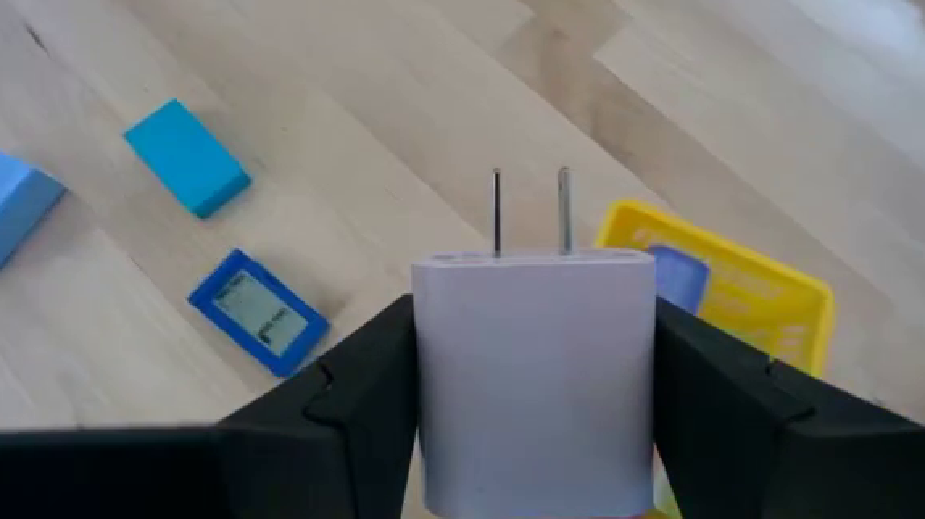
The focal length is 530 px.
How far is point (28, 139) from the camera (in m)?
0.291
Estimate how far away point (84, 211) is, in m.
0.280
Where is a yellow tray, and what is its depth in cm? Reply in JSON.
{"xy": [767, 303], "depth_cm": 26.0}
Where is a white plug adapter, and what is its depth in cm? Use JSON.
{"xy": [535, 321], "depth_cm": 8.4}
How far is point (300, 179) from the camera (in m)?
0.296
